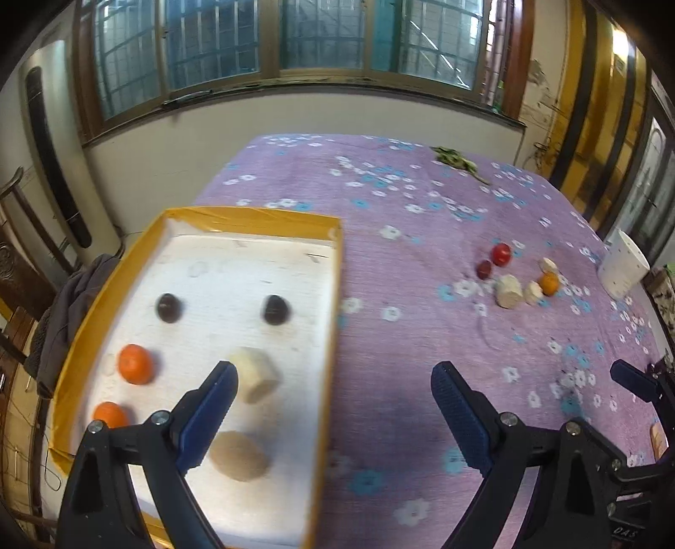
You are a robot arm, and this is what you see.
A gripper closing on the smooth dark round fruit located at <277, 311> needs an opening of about 2 centimetres.
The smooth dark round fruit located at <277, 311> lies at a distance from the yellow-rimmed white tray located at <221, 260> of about 11 centimetres.
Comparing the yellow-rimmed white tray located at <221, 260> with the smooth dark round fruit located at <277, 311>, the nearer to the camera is the smooth dark round fruit.
